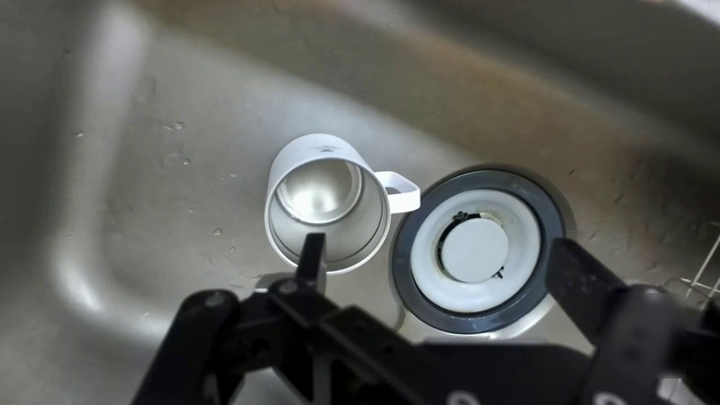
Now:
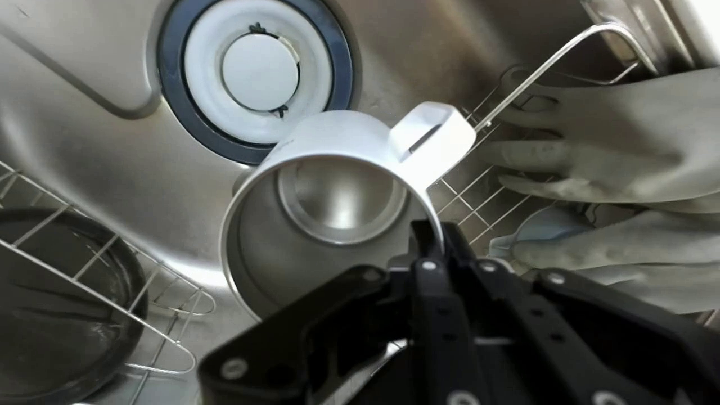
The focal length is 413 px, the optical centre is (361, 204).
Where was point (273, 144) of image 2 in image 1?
[501, 303]
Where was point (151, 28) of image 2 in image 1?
[386, 260]
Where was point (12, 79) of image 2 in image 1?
hidden
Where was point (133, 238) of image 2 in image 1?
out of view
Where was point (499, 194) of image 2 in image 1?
out of view
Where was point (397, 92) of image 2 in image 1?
[610, 218]
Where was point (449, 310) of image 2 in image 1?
on the gripper
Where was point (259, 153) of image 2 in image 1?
[494, 318]
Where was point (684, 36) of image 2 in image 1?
out of view
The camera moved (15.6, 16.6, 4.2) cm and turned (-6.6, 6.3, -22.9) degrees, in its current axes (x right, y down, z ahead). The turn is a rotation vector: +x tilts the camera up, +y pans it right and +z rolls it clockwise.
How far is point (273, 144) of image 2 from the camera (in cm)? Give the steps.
Match in image 1: (501, 303)
Lens distortion: small
Corrected for the turn = (501, 303) rotated by (6.6, -6.3, 22.9) degrees = (413, 288)
Disparity in y = 288 - 144 = 144 px
Pixels from centre = 288 - 204 = 84 px
Depth = (focal length * move down - pixels from centre * move ahead) / disparity = (413 * 16.6 - 84 * 4.2) / 144 = (6855.8 - 352.8) / 144 = 6503 / 144 = 45.2 cm
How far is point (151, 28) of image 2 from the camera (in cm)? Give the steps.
Match in image 1: (386, 260)
Lens distortion: small
Corrected for the turn = (386, 260) rotated by (6.6, -6.3, 22.9) degrees = (327, 210)
Disparity in y = 210 - 28 = 182 px
Pixels from centre = 210 - 204 = 6 px
Depth = (focal length * move down - pixels from centre * move ahead) / disparity = (413 * 16.6 - 6 * 4.2) / 182 = (6855.8 - 25.2) / 182 = 6830.6 / 182 = 37.5 cm
